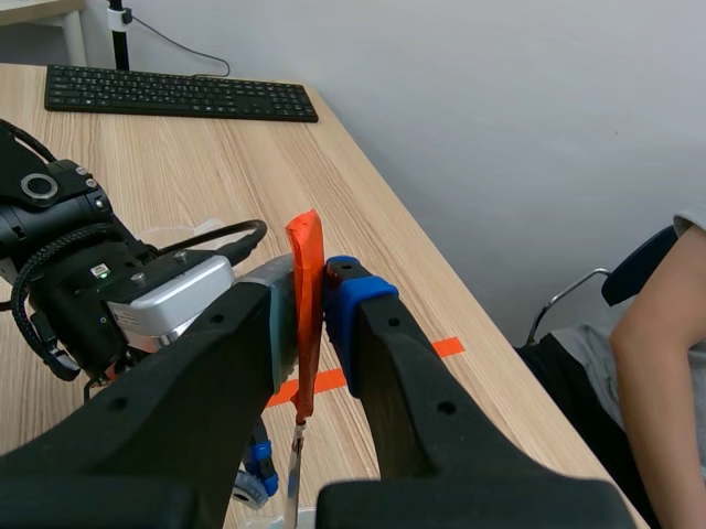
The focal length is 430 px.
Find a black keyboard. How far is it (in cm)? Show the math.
Location: (77, 88)
Opposite edges: (45, 87), (311, 105)
Size in pixels = √((311 - 45)² + (105 - 87)²) = 267 px
True size ≈ 41.2 cm
Distance = focal length · true size / size in pixels = 430 · 41.2 / 267 = 66.4 cm
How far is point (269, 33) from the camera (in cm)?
85.2
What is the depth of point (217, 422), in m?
0.082
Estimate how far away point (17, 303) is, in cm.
22.7
